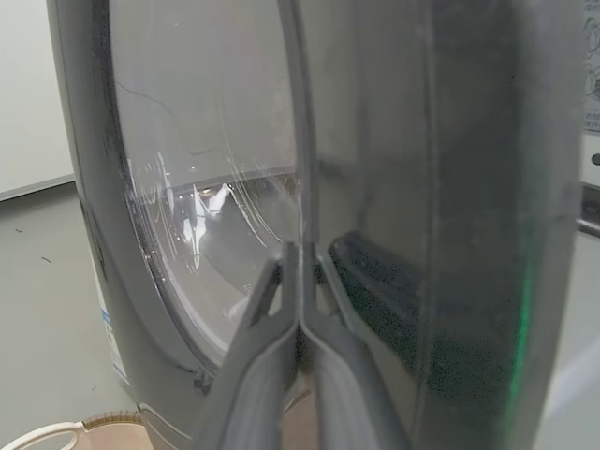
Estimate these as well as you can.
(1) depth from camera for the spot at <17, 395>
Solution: 24.9 in
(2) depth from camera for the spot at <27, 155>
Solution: 41.0 in
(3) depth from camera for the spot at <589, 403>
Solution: 8.2 in
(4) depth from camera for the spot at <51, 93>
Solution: 40.3 in
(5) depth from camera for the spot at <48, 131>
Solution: 41.6 in
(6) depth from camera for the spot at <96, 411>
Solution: 24.5 in
